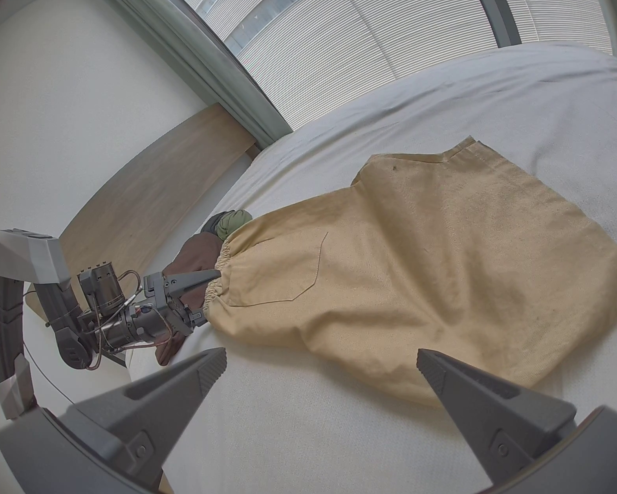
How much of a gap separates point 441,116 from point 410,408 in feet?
1.48

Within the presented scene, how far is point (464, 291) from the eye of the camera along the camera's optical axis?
0.428 feet

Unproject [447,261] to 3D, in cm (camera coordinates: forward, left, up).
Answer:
(15.3, -12.0, -1.2)

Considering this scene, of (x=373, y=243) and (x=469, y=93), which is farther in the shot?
(x=469, y=93)

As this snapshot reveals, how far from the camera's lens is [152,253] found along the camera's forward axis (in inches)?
31.13

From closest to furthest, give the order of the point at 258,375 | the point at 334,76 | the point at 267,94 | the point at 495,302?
the point at 495,302
the point at 258,375
the point at 334,76
the point at 267,94

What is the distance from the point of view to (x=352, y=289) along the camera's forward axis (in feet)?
0.60

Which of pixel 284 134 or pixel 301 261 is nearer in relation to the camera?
pixel 301 261

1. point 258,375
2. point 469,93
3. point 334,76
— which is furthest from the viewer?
point 334,76

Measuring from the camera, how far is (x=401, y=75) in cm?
83.2

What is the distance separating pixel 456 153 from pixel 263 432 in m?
0.38

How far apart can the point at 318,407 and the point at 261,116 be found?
143.4 centimetres

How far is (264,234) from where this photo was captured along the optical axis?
33.4cm

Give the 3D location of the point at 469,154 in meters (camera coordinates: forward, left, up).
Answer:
(0.190, -0.193, 0.113)

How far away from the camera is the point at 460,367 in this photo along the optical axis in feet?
0.19

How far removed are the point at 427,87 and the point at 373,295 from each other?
0.68 metres

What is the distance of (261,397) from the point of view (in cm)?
18.1

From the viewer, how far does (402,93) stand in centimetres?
53.4

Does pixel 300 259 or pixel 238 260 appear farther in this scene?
pixel 238 260

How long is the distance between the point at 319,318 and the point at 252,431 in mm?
141

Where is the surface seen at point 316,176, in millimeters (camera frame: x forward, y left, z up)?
(446, -18, 158)

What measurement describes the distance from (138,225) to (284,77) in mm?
1149

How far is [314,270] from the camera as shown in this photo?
0.22 meters
